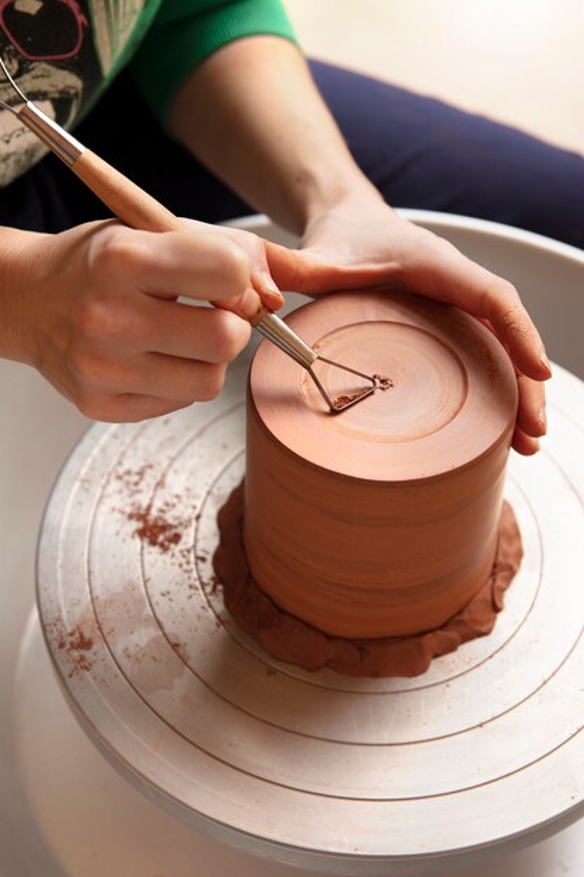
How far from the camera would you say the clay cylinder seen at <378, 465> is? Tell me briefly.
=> From the viewpoint of this photo, the clay cylinder seen at <378, 465> is 63.6cm away.
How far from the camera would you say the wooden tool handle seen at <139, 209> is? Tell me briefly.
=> From the viewpoint of this photo, the wooden tool handle seen at <139, 209> is 61.4cm away.
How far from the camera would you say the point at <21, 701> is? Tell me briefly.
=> From the viewpoint of this photo, the point at <21, 701> is 81.3cm away.
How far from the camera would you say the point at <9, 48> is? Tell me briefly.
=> From the viewpoint of this photo, the point at <9, 48> is 73.6cm away.
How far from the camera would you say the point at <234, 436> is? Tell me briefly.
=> From the viewpoint of this photo, the point at <234, 436> is 80.1cm away.
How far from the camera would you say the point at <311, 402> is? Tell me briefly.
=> From the viewpoint of this photo, the point at <311, 402> is 66.1cm away.
